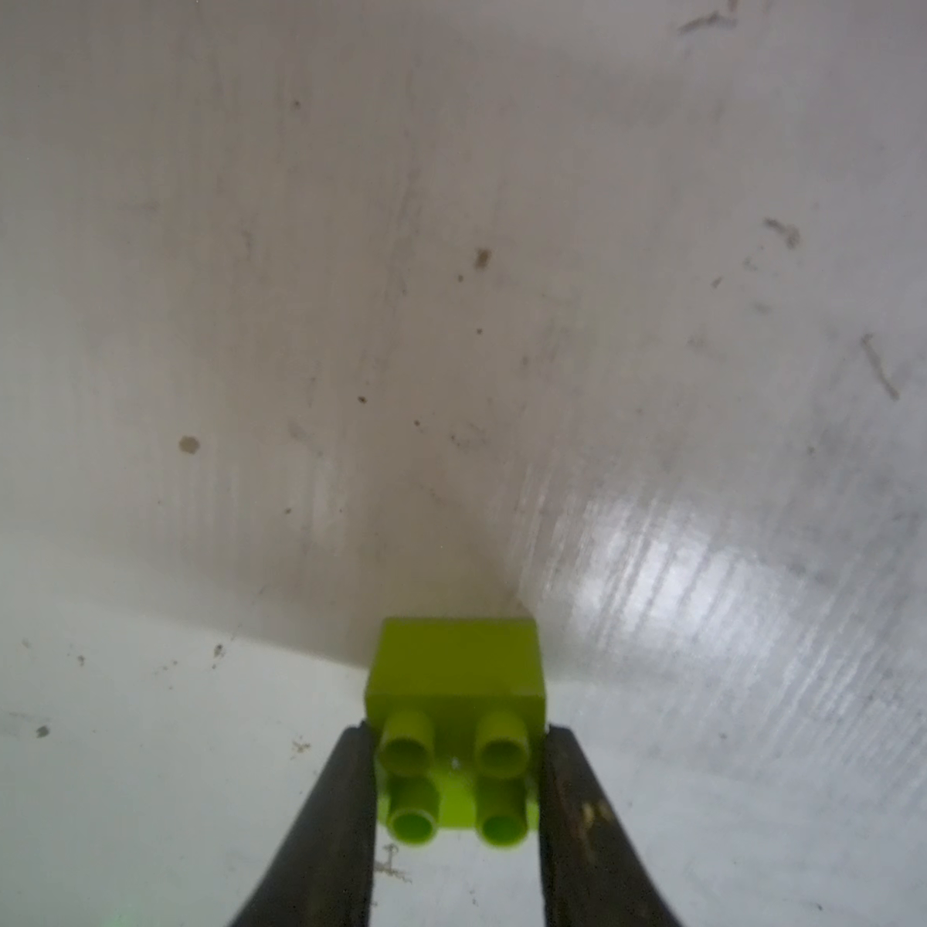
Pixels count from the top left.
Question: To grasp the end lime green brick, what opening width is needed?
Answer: 1.1 in

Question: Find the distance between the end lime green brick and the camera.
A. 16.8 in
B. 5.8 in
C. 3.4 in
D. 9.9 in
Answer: C

